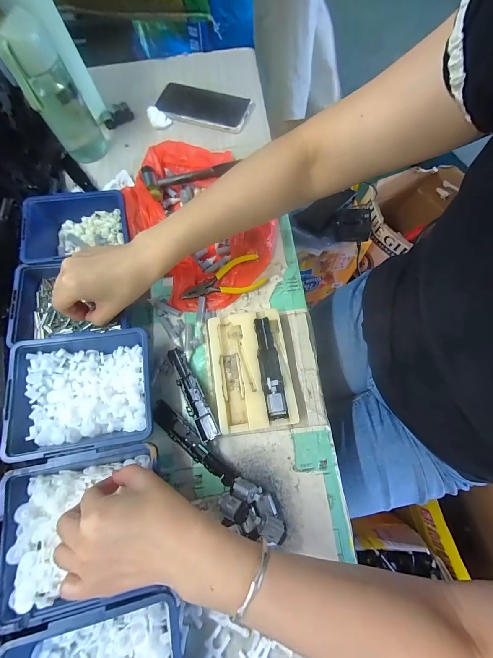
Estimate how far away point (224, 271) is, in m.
0.365
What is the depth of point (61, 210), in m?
0.350
